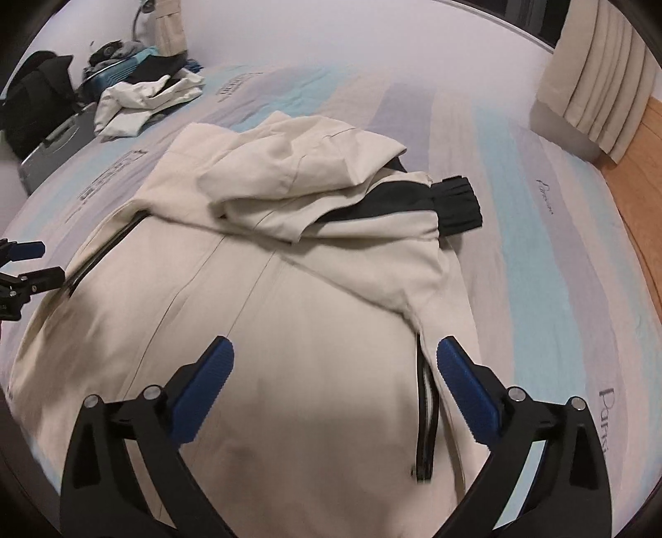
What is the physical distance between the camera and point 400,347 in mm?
196

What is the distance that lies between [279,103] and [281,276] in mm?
550

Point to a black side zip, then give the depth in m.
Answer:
[426, 418], 0.161 m

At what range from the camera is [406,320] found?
0.691 feet

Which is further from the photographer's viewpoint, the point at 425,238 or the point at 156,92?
the point at 156,92

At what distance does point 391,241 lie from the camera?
0.22 meters

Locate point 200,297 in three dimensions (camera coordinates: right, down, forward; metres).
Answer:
(-0.119, 0.024, 0.205)

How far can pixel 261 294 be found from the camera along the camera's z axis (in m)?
0.21

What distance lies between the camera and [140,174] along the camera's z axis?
339 millimetres

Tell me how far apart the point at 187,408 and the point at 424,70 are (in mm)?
1033

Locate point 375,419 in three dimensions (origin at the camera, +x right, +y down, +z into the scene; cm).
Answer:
(2.9, 10.6, 16.0)

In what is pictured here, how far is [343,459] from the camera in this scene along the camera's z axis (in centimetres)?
14.0

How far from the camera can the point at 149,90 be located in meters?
0.43

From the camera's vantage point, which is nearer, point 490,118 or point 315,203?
point 315,203

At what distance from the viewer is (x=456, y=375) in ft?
0.29

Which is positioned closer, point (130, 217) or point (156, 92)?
point (130, 217)

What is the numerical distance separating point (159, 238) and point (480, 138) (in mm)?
713

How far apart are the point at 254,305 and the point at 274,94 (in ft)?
2.18
